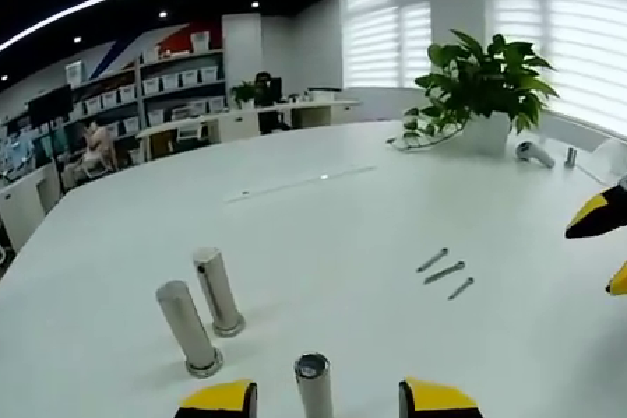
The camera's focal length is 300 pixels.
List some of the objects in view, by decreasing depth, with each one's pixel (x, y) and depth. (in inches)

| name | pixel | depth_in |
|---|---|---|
| white storage bin | [200, 41] | 148.2 |
| white storage bin | [151, 85] | 145.4 |
| green potted plant | [243, 94] | 114.4 |
| white office desk | [229, 126] | 102.1 |
| green potted plant | [479, 92] | 23.5 |

